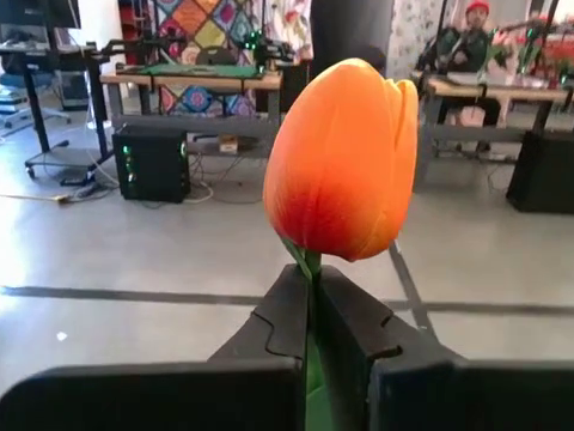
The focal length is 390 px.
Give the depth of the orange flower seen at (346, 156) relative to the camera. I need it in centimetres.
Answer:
Looking through the camera, the orange flower seen at (346, 156) is about 8.4 centimetres away.
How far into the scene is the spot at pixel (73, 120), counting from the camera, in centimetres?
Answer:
From the viewpoint of this photo, the spot at pixel (73, 120) is 435.1 centimetres away.
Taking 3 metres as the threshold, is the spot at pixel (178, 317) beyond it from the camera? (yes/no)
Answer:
no
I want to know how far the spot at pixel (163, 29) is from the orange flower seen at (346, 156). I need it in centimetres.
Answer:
A straight line from the spot at pixel (163, 29) to the orange flower seen at (346, 156) would be 509.0 centimetres long.
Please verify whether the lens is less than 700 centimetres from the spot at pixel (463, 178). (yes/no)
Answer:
yes
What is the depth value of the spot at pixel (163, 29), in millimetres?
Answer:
In camera coordinates, the spot at pixel (163, 29) has a depth of 4462 millimetres.
